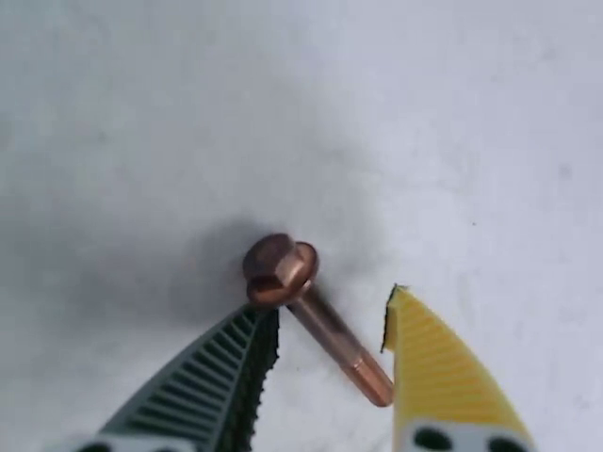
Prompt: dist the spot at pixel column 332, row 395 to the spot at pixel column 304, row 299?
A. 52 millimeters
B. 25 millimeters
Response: A

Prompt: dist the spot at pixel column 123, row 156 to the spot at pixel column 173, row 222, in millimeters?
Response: 20 millimeters

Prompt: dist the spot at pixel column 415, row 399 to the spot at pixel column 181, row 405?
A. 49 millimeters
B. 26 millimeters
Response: A

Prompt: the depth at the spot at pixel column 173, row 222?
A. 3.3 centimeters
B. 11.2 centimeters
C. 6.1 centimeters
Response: B

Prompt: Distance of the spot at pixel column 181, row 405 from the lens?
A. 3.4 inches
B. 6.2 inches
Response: A

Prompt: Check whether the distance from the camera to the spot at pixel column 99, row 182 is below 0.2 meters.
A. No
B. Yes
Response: B

